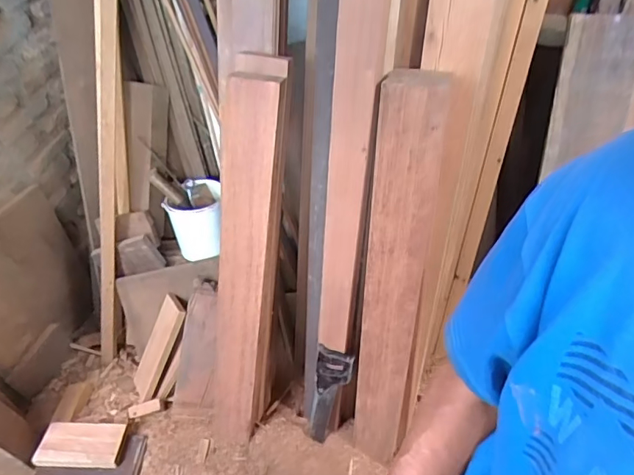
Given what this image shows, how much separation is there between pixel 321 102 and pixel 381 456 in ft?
3.01

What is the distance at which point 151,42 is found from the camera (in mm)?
1230

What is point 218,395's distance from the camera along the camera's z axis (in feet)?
3.98

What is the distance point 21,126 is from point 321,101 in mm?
907

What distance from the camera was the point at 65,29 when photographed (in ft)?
3.72

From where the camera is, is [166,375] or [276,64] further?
[166,375]

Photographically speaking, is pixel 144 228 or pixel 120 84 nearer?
pixel 120 84

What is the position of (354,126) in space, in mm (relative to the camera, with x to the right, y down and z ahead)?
(60, -180, 791)

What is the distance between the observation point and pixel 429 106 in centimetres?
77.9

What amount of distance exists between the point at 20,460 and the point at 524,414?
1.33m

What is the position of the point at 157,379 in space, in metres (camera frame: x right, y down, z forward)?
(-0.467, 0.413, 1.432)

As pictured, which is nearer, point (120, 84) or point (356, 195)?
point (356, 195)

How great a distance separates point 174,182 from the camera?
1.39 meters

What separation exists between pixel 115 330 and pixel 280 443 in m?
0.61

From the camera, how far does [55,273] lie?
1.47 metres

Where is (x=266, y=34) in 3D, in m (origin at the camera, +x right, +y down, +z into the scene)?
(-0.091, -0.369, 0.891)

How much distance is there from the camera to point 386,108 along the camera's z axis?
77.3cm

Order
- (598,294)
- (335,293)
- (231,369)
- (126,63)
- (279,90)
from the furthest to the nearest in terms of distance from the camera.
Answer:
(126,63)
(231,369)
(335,293)
(279,90)
(598,294)

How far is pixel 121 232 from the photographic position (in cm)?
137.6

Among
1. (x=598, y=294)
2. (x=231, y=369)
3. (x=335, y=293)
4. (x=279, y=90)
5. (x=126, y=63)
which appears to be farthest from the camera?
(x=126, y=63)

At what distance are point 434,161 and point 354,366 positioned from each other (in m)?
0.53

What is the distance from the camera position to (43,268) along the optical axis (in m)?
1.44

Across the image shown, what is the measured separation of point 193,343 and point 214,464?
318 millimetres
